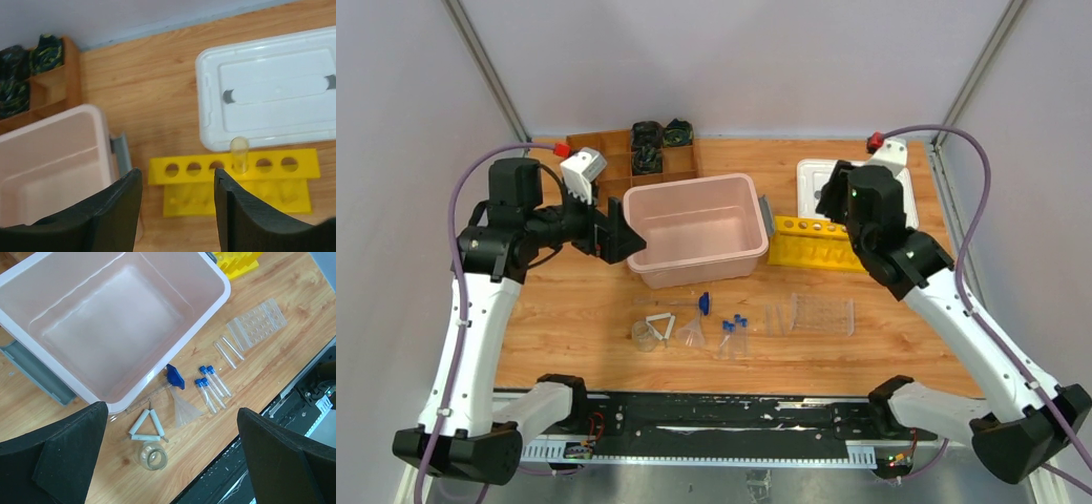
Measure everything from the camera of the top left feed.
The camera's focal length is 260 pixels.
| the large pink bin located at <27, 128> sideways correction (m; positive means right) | -0.233 |
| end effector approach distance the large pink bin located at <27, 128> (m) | 0.177 |
